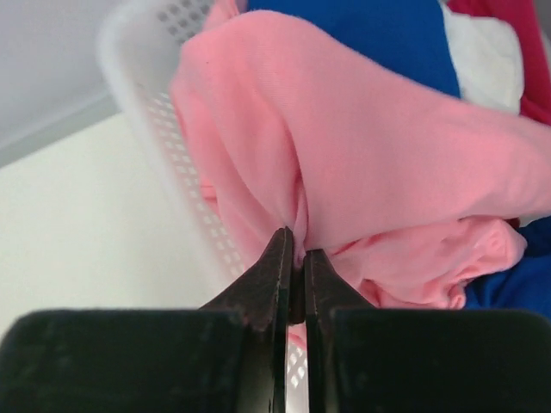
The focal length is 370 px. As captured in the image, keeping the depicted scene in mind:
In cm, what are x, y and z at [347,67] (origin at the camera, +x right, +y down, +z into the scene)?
(2.9, -5.6, 14.7)

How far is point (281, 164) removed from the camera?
5.51 inches

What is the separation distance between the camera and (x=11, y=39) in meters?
0.298

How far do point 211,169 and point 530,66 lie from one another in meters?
0.202

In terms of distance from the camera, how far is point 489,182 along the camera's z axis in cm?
15.8

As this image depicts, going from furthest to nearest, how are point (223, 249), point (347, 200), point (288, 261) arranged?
point (223, 249)
point (347, 200)
point (288, 261)

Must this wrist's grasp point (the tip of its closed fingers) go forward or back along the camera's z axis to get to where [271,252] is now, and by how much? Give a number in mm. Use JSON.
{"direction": "back", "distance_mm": 35}

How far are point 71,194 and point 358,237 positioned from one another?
1.113ft

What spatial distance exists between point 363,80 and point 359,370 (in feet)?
0.451

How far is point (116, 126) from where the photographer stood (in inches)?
15.22

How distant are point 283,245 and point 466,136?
9.9 cm

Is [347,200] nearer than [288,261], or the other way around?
[288,261]

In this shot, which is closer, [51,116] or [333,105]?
[333,105]

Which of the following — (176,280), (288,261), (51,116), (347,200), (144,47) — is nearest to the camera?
(288,261)

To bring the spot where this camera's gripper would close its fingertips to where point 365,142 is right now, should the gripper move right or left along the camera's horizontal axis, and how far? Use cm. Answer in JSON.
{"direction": "right", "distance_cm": 2.5}

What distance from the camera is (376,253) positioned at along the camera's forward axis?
14.9 cm

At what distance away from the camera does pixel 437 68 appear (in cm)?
19.7

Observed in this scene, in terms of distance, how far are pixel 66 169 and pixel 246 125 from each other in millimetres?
314

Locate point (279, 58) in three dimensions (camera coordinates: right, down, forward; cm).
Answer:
(0.2, -5.6, 14.2)

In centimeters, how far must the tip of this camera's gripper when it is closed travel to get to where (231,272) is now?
11.4

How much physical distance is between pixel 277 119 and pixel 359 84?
0.121ft

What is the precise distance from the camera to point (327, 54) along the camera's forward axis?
146 mm

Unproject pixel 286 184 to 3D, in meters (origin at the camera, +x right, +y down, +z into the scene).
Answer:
(0.004, -0.008, 0.139)

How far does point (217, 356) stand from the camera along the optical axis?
1.34 inches

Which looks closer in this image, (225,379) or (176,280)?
(225,379)

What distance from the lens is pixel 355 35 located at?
0.198 meters

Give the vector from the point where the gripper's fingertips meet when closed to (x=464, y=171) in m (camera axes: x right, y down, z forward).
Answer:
(0.072, -0.033, 0.007)
